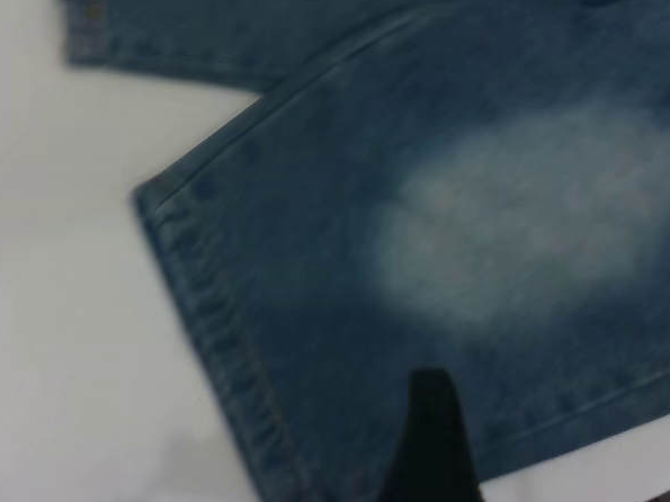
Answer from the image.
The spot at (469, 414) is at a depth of 4.1 inches.
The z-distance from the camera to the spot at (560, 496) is 12.5 inches.
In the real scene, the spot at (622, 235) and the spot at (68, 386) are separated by 10.2 inches, point to point.
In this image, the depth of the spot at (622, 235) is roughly 12.7 inches.
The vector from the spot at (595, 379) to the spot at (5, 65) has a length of 11.7 inches.
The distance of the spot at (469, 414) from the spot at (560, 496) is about 9.6 inches.
